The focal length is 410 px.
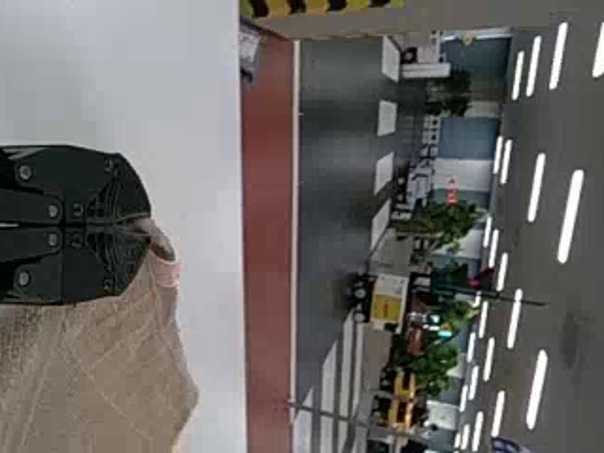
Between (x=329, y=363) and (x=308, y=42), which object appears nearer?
(x=308, y=42)

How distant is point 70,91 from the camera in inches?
10.35

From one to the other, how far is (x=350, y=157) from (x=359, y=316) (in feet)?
7.81

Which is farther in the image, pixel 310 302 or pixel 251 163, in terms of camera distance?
pixel 310 302

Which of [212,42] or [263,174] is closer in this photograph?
[212,42]

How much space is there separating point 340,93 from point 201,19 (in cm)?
394.5

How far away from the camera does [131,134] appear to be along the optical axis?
0.32 meters

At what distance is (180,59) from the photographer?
0.36 metres

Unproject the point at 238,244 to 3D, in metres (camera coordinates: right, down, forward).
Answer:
(-0.079, 0.022, 0.507)

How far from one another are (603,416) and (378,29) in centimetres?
419.3

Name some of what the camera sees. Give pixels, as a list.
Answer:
- towel [102,378]

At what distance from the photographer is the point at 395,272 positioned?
6.47 m

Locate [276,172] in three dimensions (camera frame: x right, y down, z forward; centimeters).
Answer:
(-17.5, -36.6, 278.0)

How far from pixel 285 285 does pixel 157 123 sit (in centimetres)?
289.1

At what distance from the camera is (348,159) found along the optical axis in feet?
15.48

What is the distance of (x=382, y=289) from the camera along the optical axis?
5639mm

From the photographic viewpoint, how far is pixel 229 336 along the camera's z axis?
51.3 centimetres

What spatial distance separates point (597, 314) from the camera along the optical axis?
4422 millimetres
